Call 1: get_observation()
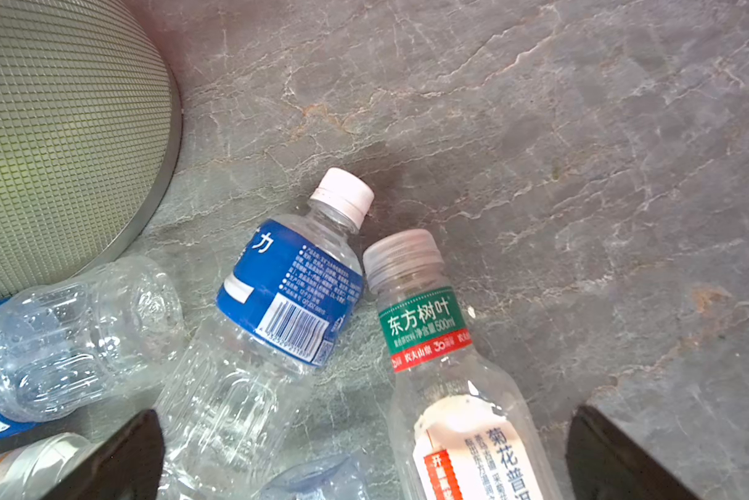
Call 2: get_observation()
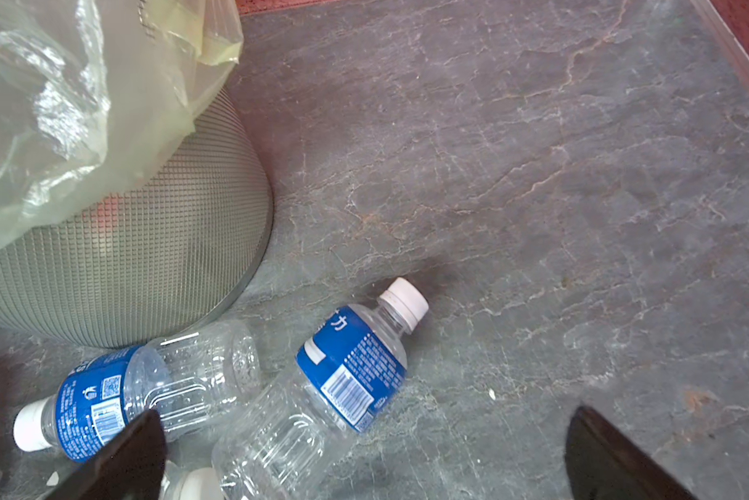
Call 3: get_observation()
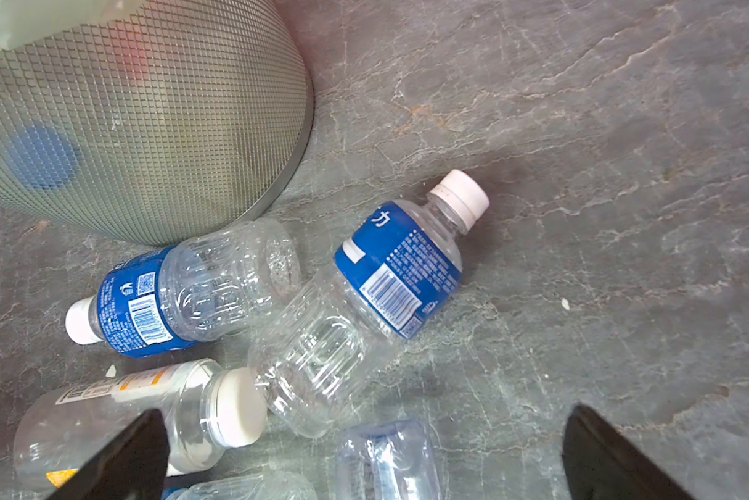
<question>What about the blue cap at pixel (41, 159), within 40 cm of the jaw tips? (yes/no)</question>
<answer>Yes.</answer>
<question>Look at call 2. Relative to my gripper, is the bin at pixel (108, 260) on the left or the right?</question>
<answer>Left.</answer>
